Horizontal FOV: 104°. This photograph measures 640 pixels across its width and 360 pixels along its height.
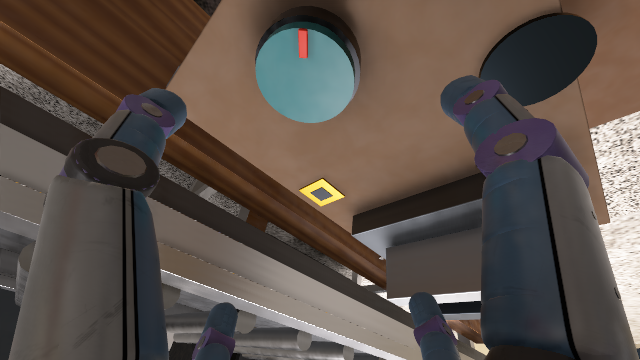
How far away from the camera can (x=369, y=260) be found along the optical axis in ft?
3.235

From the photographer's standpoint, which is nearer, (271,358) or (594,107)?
(594,107)

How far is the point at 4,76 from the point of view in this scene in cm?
143.3

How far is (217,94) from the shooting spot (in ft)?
1.081

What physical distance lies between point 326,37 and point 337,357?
1.101 meters

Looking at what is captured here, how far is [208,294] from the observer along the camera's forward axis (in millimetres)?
645

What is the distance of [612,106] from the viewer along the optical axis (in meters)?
0.633

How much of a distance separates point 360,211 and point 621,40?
652 millimetres

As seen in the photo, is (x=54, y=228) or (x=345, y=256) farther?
(x=345, y=256)

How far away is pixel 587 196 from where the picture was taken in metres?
0.061

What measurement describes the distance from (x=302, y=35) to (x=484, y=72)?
185 mm

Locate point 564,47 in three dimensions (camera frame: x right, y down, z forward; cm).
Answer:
(22.1, -12.0, 22.9)

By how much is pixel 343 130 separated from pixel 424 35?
142 millimetres

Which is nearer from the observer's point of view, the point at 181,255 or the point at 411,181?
the point at 411,181

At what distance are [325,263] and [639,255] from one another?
8.311 feet

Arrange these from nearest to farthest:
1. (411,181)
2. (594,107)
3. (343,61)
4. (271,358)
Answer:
(343,61) → (411,181) → (594,107) → (271,358)

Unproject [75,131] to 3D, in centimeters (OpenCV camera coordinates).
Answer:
(-53.5, -10.6, 55.5)

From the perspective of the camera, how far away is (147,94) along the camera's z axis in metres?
0.116

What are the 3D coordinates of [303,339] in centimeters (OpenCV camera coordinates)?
(-5.6, 53.7, 85.4)

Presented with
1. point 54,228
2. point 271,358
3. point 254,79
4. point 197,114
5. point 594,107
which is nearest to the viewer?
point 54,228

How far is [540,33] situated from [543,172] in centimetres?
24.7

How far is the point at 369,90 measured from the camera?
0.295 meters

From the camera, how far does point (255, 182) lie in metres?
0.714
